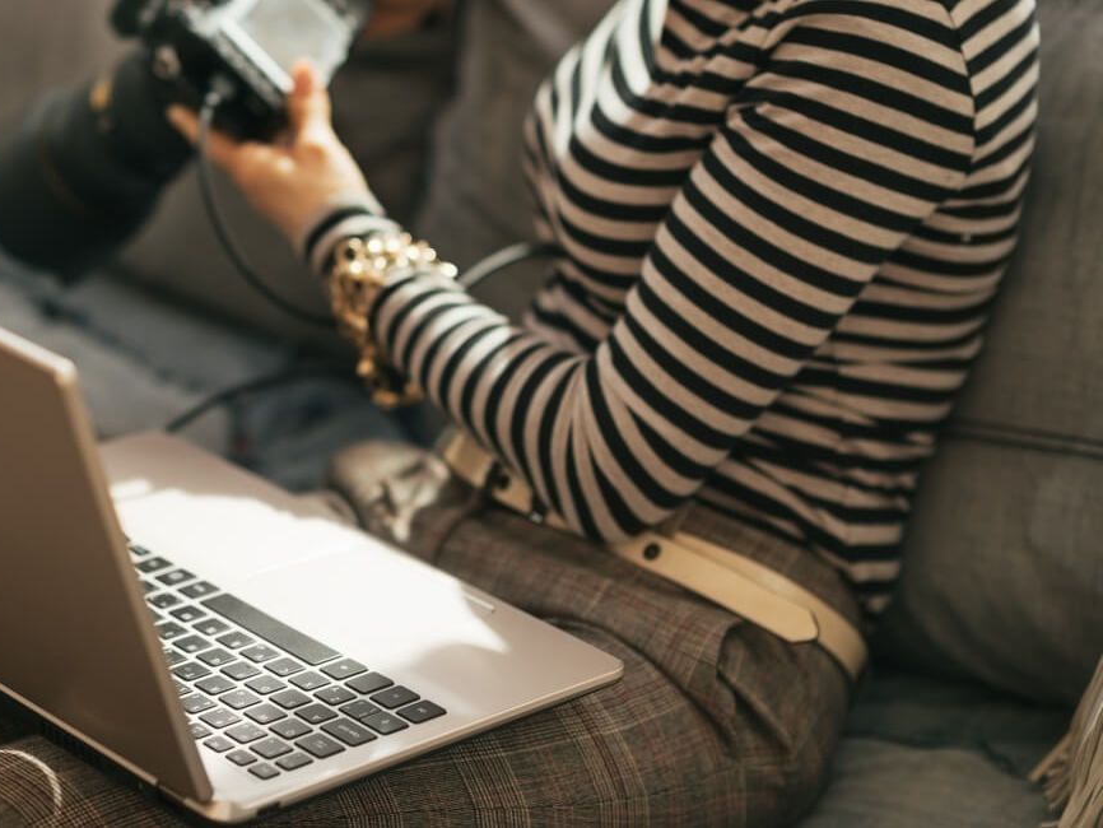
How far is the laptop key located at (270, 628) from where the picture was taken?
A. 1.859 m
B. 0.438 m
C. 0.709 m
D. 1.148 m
D
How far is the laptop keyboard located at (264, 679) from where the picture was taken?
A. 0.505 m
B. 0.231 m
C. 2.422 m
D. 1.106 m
D
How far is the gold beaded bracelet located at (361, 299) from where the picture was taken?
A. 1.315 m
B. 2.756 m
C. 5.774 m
A
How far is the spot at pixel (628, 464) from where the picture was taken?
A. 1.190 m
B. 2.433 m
A
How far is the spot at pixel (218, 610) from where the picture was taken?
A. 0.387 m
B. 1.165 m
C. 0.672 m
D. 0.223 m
B
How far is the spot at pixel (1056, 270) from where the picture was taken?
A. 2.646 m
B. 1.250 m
B
